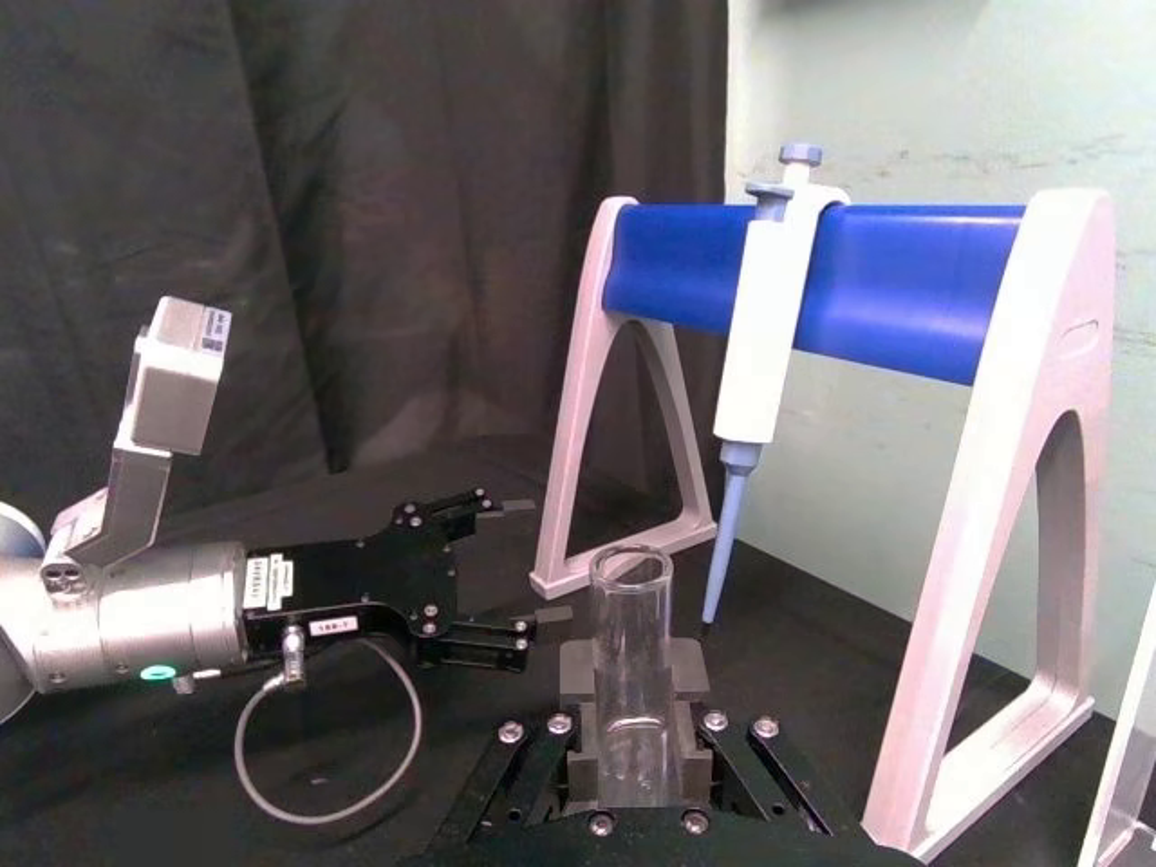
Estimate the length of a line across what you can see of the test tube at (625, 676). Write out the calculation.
Actual size: about 1.5 cm
Edge pixels: (595, 677), (671, 675)
Apparent size = sqrt((671 - 595)^2 + (677 - 675)^2) = 76 px
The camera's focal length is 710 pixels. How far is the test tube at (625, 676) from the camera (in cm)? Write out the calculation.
Distance from the camera = focal length * actual size / apparent size = 710 * 1.5 / 76 = 14.0 cm
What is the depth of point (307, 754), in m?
0.39
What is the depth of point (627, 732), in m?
0.14
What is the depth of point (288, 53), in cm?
62.7
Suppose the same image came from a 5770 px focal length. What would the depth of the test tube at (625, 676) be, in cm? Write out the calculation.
Distance from the camera = focal length * actual size / apparent size = 5770 * 1.5 / 76 = 113.9 cm
